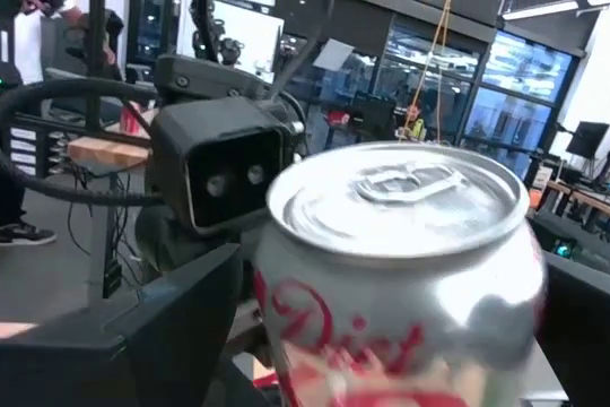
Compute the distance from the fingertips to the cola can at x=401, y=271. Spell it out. five centimetres
